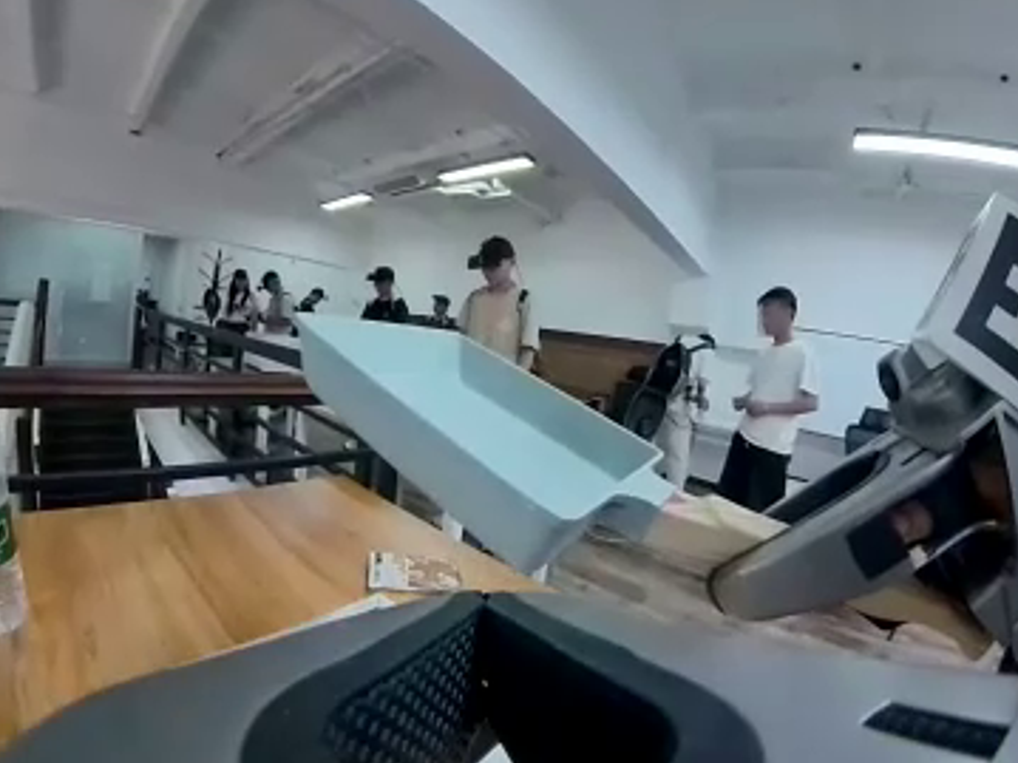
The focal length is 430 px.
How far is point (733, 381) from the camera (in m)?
3.712
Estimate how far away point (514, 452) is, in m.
0.267
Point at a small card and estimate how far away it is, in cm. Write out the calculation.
Position in the image: (392, 571)
Endpoints: (368, 569), (461, 578)
Span in pixels = √((461 - 368)² + (578 - 569)²) = 93 px
Actual span ≈ 15.2 cm
Depth = focal length · actual span / span in pixels = 430 · 15.2 / 93 = 70.3 cm
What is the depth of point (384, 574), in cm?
63.6
